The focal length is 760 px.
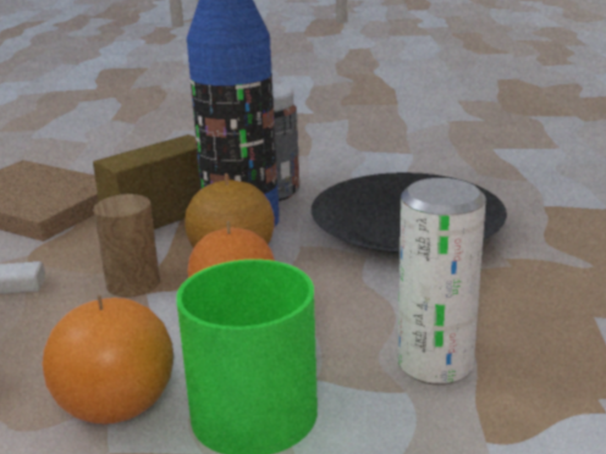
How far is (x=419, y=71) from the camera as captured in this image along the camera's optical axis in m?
1.298

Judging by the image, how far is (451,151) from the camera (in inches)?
36.58

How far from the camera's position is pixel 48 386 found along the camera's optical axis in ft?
1.548

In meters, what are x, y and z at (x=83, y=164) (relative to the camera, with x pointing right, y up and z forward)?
(-0.268, 0.077, 0.931)

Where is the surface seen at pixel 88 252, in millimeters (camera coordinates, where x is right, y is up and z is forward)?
(-201, -23, 715)

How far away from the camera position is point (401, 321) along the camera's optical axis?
512 mm

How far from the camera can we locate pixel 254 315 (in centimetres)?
50.9

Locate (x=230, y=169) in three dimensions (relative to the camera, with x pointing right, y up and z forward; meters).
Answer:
(-0.067, 0.054, 0.702)

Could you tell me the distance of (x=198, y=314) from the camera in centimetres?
48.6

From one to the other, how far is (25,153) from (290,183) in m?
0.386

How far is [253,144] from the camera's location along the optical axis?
0.697 meters

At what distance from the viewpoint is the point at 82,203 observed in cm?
77.2

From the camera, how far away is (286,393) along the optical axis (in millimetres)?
448

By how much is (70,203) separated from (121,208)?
0.566 ft
